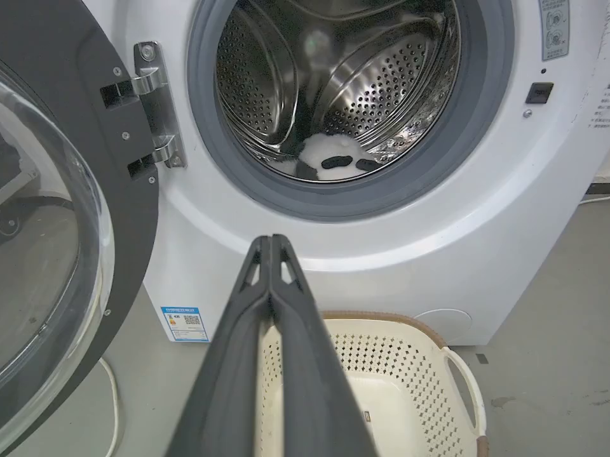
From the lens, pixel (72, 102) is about 265 millimetres away.
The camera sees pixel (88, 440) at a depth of 487 millimetres.
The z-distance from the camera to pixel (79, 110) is 273 millimetres.
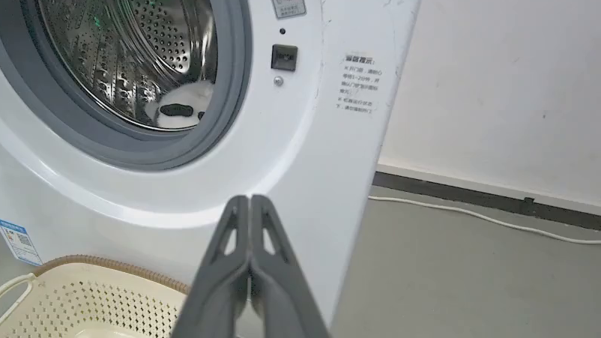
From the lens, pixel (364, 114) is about 362 millimetres away.
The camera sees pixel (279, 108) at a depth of 398 millimetres.
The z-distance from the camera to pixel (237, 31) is 369 millimetres.
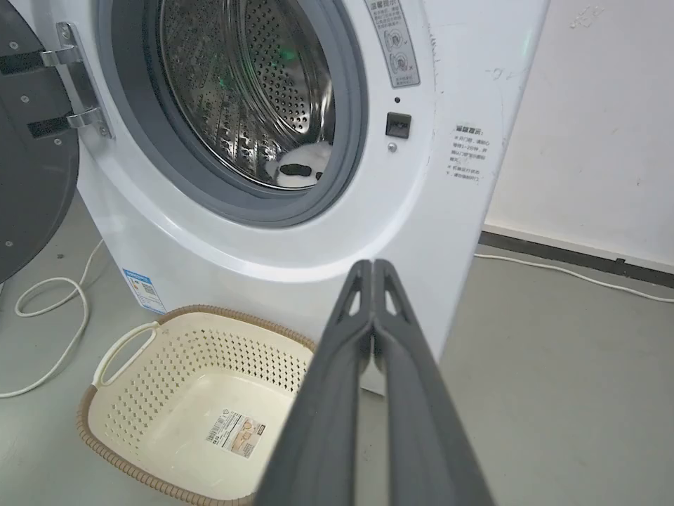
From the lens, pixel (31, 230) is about 519 millimetres away.
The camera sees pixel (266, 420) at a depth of 600 millimetres.
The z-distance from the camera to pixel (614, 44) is 634 millimetres.
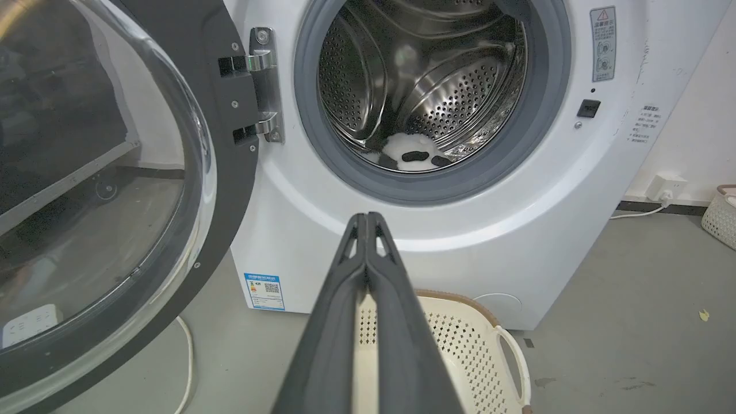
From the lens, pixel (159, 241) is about 316 millimetres away.
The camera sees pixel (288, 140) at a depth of 437 millimetres.
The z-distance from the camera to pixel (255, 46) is 366 millimetres.
